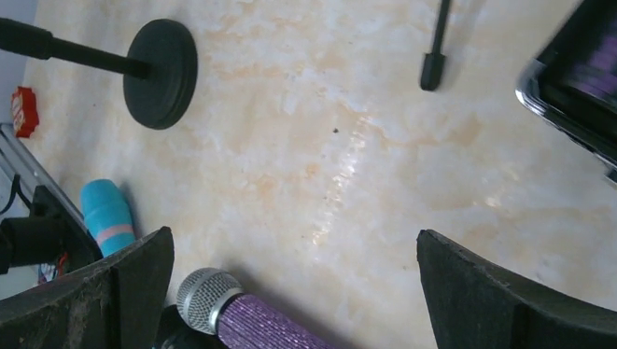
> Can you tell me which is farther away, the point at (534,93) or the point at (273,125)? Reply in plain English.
The more distant is the point at (273,125).
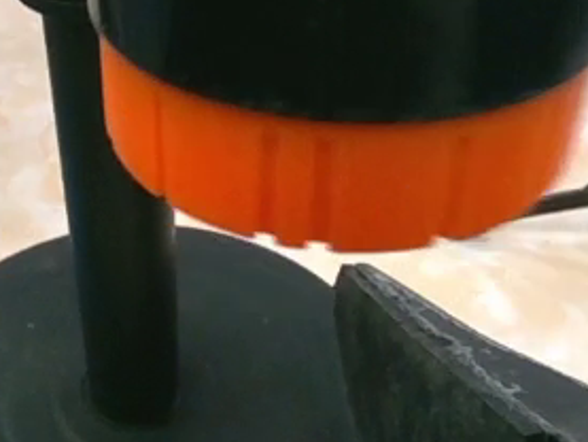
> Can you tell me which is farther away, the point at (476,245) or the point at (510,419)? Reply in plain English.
The more distant is the point at (476,245).
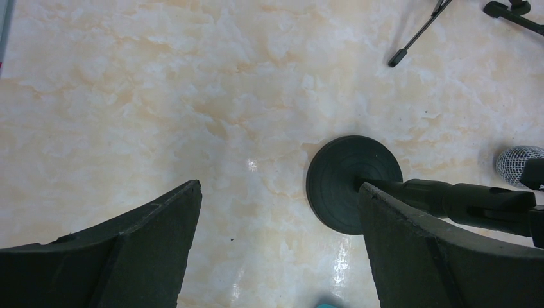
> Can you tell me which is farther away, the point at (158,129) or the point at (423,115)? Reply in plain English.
The more distant is the point at (423,115).
